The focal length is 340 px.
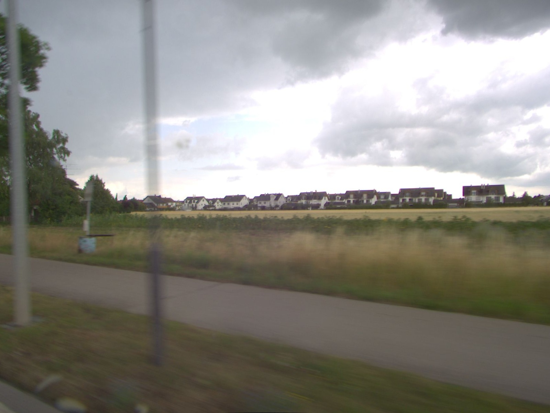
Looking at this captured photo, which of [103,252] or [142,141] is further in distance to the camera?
[103,252]

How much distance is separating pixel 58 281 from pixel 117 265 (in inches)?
85.8

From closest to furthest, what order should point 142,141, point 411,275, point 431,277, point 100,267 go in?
point 142,141 < point 431,277 < point 411,275 < point 100,267

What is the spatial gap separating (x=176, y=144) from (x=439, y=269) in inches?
201

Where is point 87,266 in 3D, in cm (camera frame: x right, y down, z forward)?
(-577, 178, 1016)

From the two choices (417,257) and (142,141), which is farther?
(417,257)

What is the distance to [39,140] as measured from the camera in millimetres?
43745

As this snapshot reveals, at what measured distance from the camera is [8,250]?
14.4 metres

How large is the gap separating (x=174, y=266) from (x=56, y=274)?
10.2 feet

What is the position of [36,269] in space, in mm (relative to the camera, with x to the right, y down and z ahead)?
(-7027, 1779, 9698)

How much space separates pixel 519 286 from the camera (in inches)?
220

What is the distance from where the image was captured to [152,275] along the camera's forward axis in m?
8.55

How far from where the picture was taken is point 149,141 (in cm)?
309

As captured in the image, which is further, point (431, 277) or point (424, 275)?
point (424, 275)

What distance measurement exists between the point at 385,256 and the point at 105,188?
56760mm

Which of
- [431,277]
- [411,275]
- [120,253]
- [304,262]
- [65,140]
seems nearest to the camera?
[431,277]

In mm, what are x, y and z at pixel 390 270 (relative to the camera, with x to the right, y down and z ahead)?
(2344, 1250, 6933)

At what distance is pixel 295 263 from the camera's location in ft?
25.0

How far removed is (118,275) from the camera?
8.64 metres

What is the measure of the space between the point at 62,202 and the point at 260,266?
163 ft

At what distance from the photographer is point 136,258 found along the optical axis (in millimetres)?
10262

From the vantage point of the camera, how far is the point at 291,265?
26.3 feet

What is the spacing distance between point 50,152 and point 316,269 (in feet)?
171
